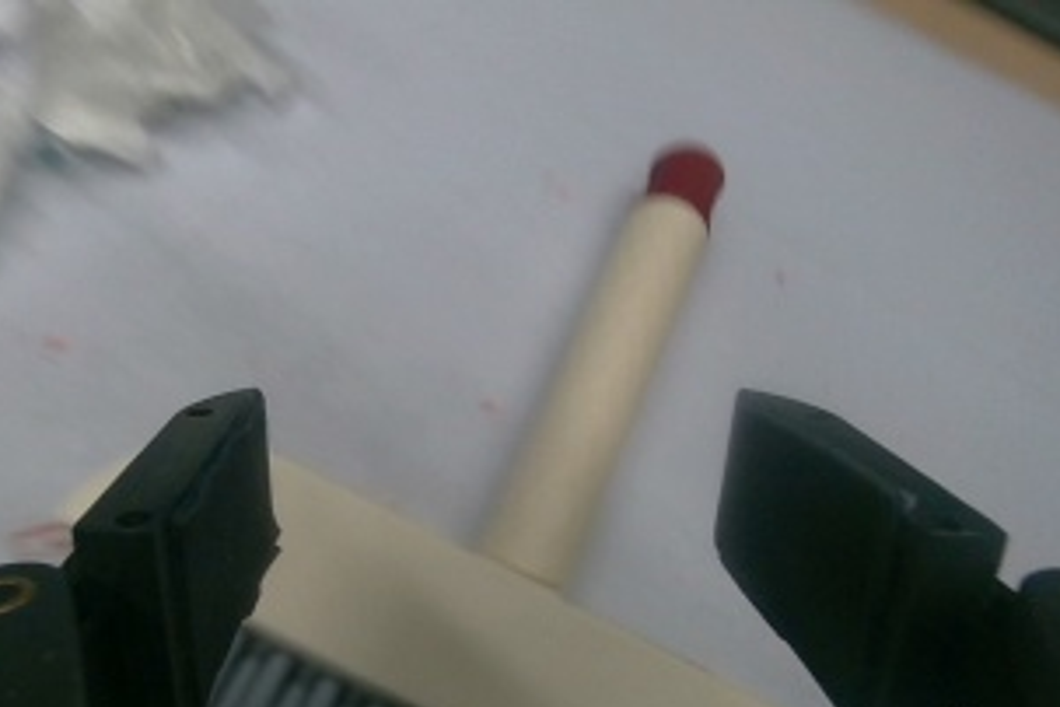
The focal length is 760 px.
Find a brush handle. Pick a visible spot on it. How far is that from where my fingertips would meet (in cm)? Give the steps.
Where the fingertips would meet: at (496, 464), depth ≈ 11.2 cm
Brush handle: at (533, 540), depth ≈ 16.6 cm
Forward = object depth − fingertip depth = 16.6 − 11.2 = 5.4 cm
Right of the fingertips ≈ 1.2 cm
Down from the fingertips ≈ 2.0 cm
Straight-line distance = √(forward² + right² + down²) = √(5.4² + 1.2² + 2.0²) = 5.9 cm
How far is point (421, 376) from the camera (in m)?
0.19
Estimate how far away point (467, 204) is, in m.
0.22
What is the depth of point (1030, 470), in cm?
21.8
